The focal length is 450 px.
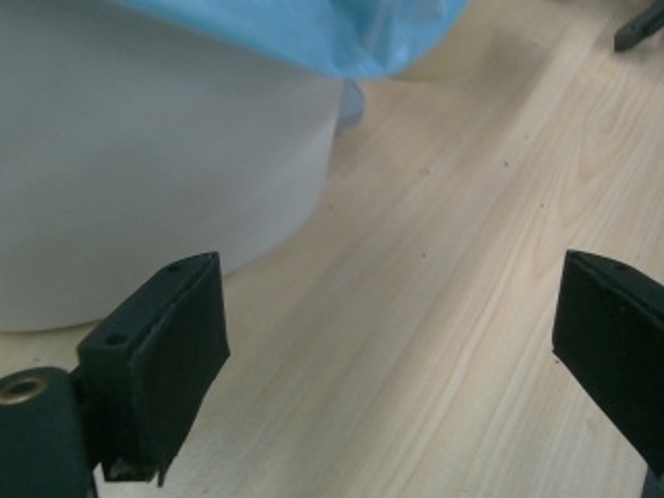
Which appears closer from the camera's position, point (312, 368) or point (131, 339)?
point (131, 339)

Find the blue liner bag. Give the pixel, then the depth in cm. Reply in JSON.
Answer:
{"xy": [322, 32], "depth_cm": 9.2}

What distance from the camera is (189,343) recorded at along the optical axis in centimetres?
8.1

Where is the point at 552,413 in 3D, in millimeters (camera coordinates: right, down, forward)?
(95, 71, 189)

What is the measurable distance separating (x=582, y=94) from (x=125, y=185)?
0.31 meters

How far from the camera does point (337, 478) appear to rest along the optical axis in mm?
168

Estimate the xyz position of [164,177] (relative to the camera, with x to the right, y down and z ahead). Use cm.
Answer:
(-5.0, -2.2, 13.7)

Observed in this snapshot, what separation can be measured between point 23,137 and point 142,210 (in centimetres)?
4.1

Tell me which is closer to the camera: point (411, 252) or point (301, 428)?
point (301, 428)

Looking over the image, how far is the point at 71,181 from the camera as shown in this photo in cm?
12.3

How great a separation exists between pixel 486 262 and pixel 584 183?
0.305ft

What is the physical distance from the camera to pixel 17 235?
13.2 centimetres

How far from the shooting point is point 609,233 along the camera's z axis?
245 mm

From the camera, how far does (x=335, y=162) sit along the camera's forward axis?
251 mm

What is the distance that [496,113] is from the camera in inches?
11.36

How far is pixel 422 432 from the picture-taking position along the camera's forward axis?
17.9cm

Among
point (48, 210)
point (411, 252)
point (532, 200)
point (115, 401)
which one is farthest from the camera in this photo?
point (532, 200)
